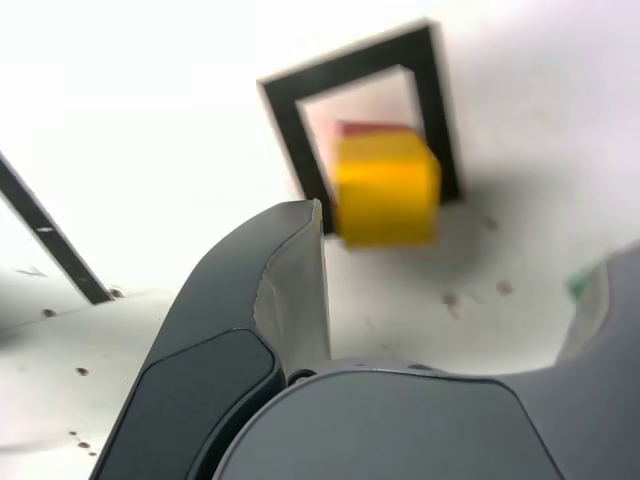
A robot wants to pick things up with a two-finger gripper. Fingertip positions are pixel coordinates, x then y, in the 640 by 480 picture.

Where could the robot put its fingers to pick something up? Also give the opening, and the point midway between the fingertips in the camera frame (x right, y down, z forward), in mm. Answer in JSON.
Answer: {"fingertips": [[313, 186], [445, 174]], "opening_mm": 63, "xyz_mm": [29, -29, 187]}

